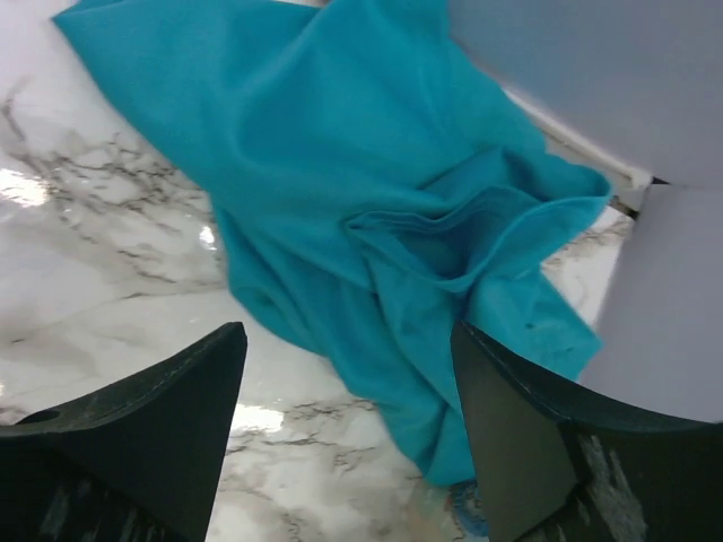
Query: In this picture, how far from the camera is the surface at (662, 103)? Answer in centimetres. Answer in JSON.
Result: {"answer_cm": 26.7}
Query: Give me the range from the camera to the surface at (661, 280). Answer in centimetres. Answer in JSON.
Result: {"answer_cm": 38.6}
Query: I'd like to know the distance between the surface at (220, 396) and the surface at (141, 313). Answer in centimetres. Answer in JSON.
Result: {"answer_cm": 12.4}
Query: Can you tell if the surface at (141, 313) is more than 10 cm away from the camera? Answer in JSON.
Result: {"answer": true}
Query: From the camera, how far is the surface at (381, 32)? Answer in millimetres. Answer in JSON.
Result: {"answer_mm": 223}
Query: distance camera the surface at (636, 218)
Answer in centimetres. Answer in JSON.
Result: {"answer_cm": 39.6}
